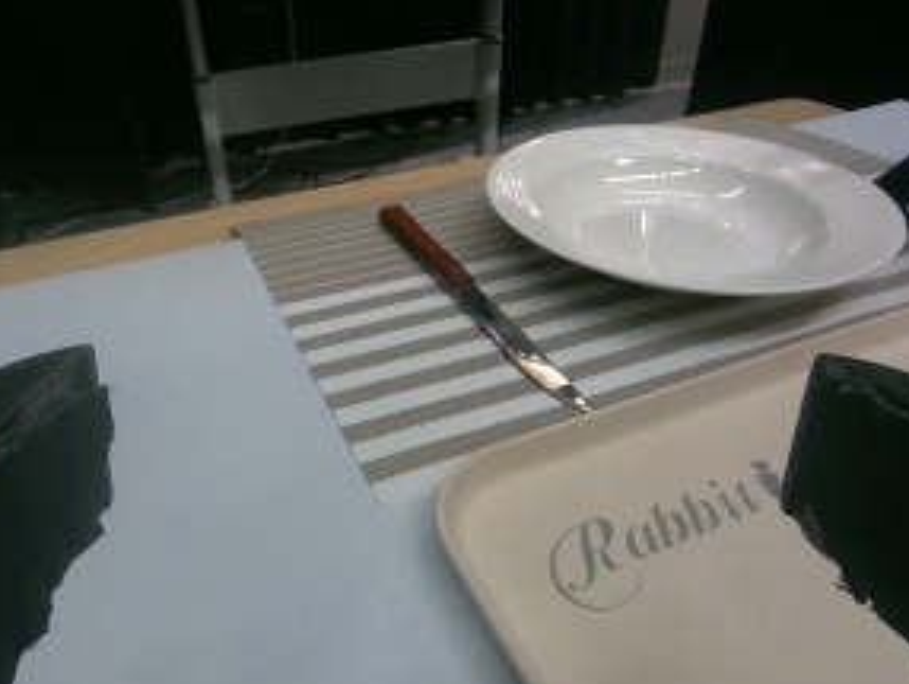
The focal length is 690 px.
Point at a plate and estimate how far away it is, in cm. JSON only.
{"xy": [691, 205], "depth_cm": 42.7}
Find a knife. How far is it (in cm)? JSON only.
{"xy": [481, 307], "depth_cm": 34.8}
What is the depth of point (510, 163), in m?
0.418
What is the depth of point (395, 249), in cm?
40.7
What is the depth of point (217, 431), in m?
0.287
